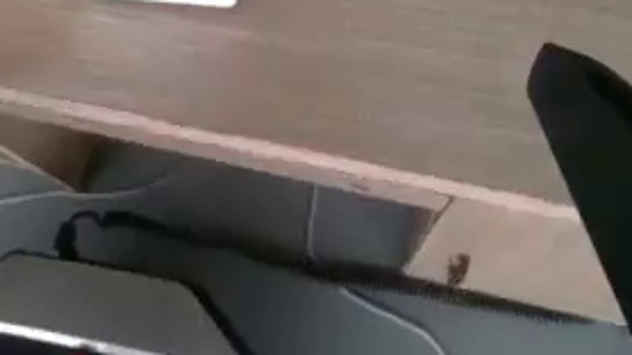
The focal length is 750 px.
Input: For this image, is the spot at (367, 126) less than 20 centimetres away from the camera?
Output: Nope
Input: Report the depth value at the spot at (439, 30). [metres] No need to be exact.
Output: About 0.41 metres.
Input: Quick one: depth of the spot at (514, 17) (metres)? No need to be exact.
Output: About 0.41 metres.
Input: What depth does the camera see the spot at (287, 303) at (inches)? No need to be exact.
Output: It's roughly 45 inches from the lens.
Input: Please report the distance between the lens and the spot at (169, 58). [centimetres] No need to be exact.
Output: Looks like 41 centimetres.
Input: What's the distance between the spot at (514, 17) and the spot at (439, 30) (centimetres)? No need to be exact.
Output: Straight line: 4 centimetres.
